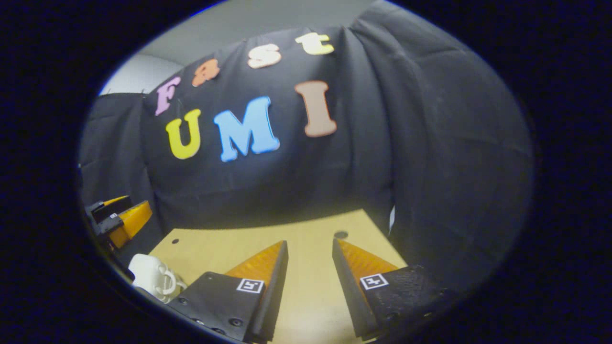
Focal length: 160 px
camera distance: the point at (296, 133) less than the point at (228, 223)?
[1] No
[2] Yes
Answer: [2]
camera distance: the point at (359, 169) less than the point at (311, 253)?
[1] No
[2] Yes
Answer: [1]
camera distance: the point at (358, 234) less than the point at (265, 195)?
[1] No
[2] Yes
Answer: [2]
Measure the straight-line distance from the point at (359, 169) to the point at (296, 133).
[1] 0.20 m
[2] 0.11 m
[3] 0.36 m
Answer: [3]
Less than 0.3 m between the lens and the point at (391, 185)?
[1] Yes
[2] No
Answer: [2]
distance from the point at (391, 185) to the point at (265, 195)?
[1] 1.04 m
[2] 0.67 m
Answer: [2]
I want to know how far the point at (228, 223) is from the point at (311, 253).
[1] 0.59 m
[2] 0.28 m
Answer: [1]
